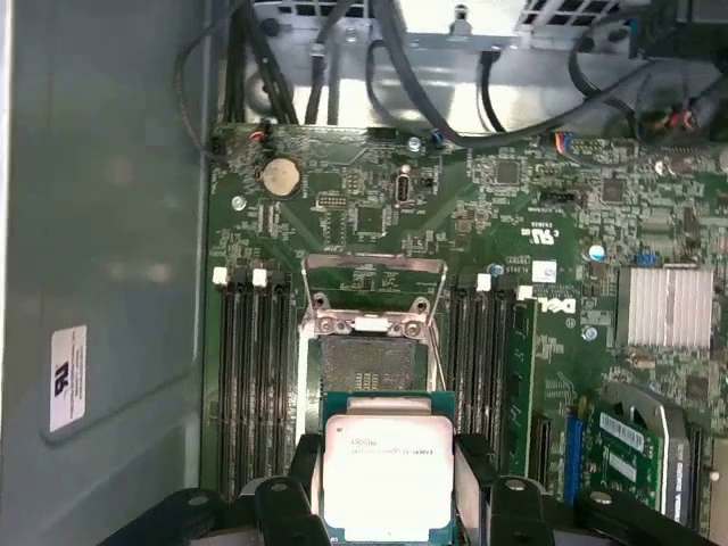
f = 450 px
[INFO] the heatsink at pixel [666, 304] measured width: 4.8 centimeters.
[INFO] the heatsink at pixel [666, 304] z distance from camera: 23.8 centimeters.
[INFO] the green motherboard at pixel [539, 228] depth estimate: 24.8 centimeters.
